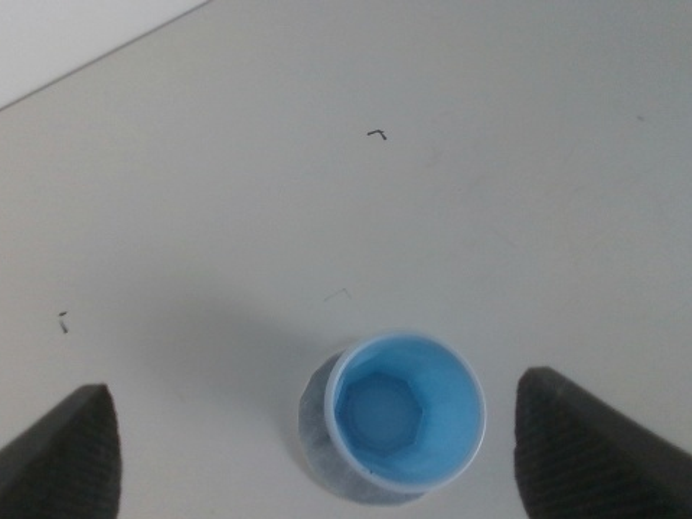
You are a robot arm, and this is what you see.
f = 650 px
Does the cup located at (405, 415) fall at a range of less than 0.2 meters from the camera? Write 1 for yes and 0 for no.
0
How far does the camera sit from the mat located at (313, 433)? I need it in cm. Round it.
35 centimeters.
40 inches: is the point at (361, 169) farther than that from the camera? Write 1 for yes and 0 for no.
0
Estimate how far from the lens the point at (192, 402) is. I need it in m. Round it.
0.36 meters.
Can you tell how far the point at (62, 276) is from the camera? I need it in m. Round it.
0.37 meters.
